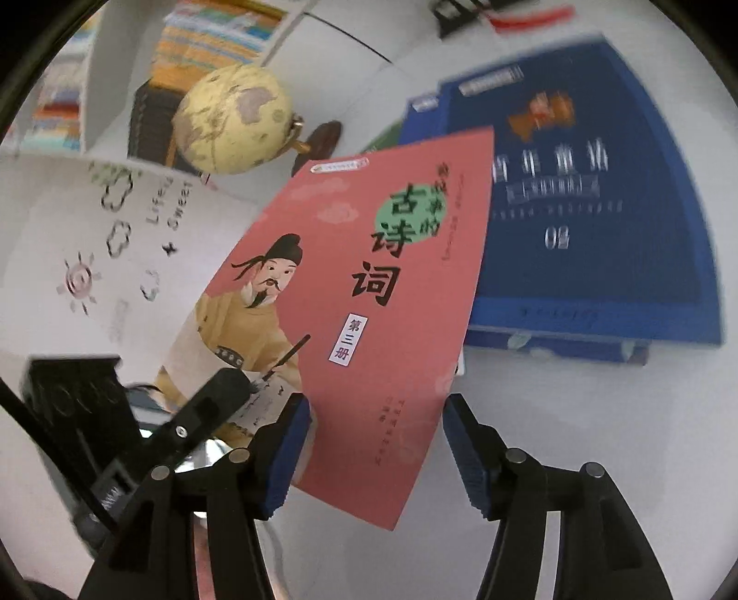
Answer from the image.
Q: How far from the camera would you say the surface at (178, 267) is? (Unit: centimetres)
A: about 141.6 centimetres
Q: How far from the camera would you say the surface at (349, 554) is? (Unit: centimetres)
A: about 18.1 centimetres
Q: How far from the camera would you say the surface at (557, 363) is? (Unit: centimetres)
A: about 10.8 centimetres
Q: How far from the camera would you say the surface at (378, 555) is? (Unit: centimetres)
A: about 15.9 centimetres
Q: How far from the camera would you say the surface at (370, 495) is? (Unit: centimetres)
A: about 10.6 centimetres
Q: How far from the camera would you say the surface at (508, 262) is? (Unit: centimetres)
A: about 12.2 centimetres
